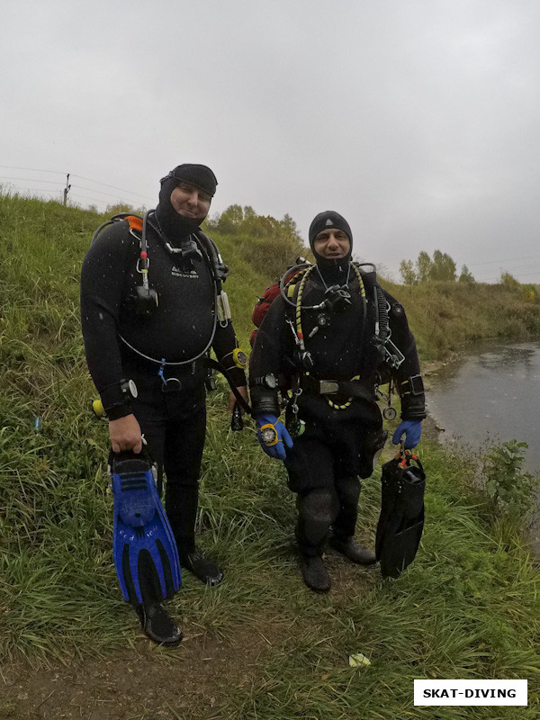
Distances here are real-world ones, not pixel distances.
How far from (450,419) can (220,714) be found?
7.11 metres

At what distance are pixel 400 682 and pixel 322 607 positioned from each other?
21.9 inches

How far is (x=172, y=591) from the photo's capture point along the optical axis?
2.23 m

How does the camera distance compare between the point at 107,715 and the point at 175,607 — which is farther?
the point at 175,607

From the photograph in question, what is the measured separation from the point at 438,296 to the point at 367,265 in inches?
904

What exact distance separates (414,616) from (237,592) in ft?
3.40

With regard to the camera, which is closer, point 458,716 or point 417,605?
point 458,716

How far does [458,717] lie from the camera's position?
6.67 ft

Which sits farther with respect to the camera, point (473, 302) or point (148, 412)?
point (473, 302)

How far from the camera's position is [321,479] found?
2617 millimetres

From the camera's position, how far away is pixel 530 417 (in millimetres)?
8227

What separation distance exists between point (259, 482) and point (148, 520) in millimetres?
1615

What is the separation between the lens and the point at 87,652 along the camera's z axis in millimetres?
2119

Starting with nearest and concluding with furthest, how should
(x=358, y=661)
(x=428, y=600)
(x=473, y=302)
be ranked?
(x=358, y=661), (x=428, y=600), (x=473, y=302)

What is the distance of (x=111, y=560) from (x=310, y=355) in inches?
68.7

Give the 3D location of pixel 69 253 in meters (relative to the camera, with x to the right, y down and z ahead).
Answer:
(-2.66, -1.41, 5.73)

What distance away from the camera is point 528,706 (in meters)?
2.19

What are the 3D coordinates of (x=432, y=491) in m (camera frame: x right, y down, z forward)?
(1.63, 1.33, 4.34)

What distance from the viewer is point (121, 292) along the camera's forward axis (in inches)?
81.1

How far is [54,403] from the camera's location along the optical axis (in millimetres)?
3383

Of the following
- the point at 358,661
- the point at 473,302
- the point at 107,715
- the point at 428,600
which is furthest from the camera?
the point at 473,302

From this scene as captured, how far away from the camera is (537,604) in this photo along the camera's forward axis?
2.94 metres

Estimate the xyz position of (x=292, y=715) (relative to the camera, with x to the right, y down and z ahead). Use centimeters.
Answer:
(10, 156, 190)
